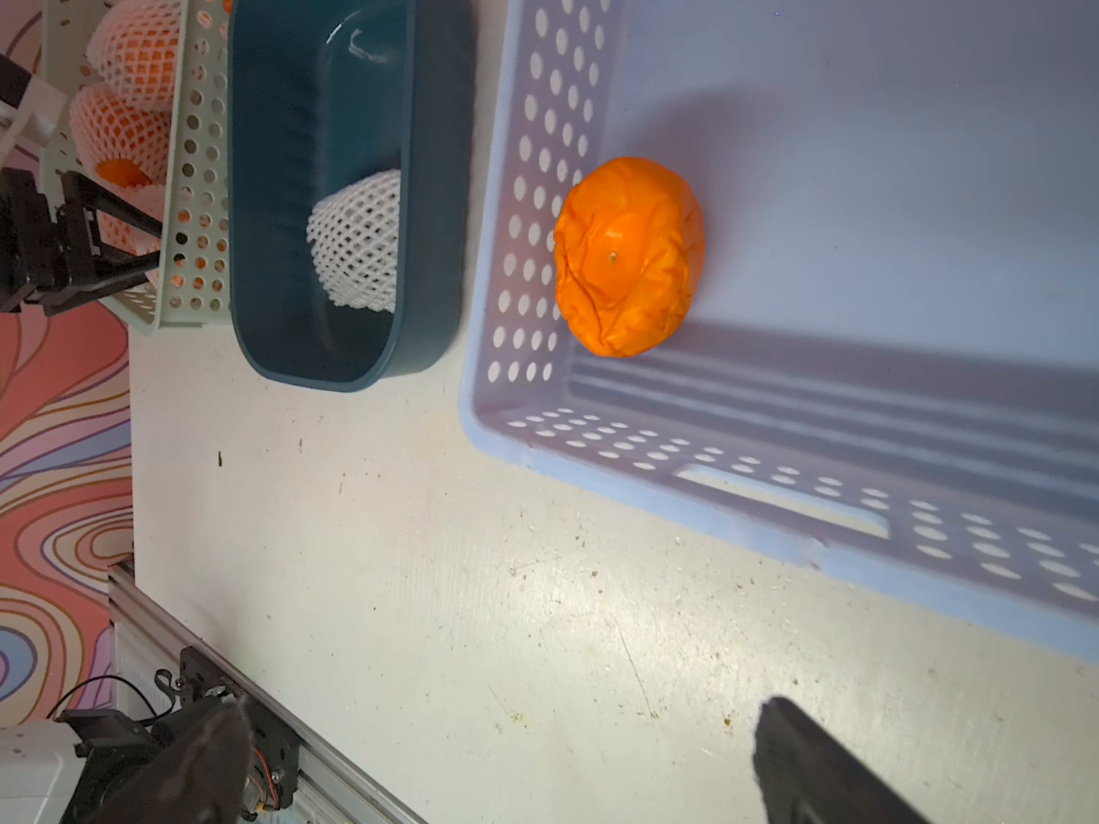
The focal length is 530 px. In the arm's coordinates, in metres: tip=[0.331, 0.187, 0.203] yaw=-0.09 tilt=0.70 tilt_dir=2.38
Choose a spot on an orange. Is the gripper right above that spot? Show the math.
Orange: pixel (629, 229)
Where the gripper would land: (727, 527)
Gap right in the image ≈ -0.031 m
Gap up in the image ≈ 0.122 m
Image right, in the arm's axes = (cos(yaw), sin(yaw)) = (cos(-0.09), sin(-0.09)) = (0.996, -0.090)
Image up, in the arm's axes = (-sin(yaw), cos(yaw)) = (0.090, 0.996)
Move = gap right × image right + gap up × image up = -0.031 × (0.996, -0.090) + 0.122 × (0.090, 0.996) = (-0.020, 0.124) m
Goal = tip + move = (0.331, 0.187) + (-0.020, 0.124) = (0.311, 0.311) m
Distance to move = √((-0.020)² + 0.124²) = 0.126 m
Lined up (within 0.02 m)? 0.126 ≥ 0.02, so no
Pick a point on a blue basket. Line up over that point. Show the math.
Blue basket: pixel (959, 399)
Where the gripper would land: (727, 527)
Gap right in the image ≈ 0.082 m
Gap up in the image ≈ 0.058 m
Image right, in the arm's axes = (cos(yaw), sin(yaw)) = (cos(-0.09), sin(-0.09)) = (0.996, -0.090)
Image up, in the arm's axes = (-sin(yaw), cos(yaw)) = (0.090, 0.996)
Move = gap right × image right + gap up × image up = 0.082 × (0.996, -0.090) + 0.058 × (0.090, 0.996) = (0.087, 0.050) m
Goal = tip + move = (0.331, 0.187) + (0.087, 0.050) = (0.418, 0.237) m
Distance to move = √(0.087² + 0.050²) = 0.100 m
Already lined up (within 0.02 m)? 0.100 ≥ 0.02, so no
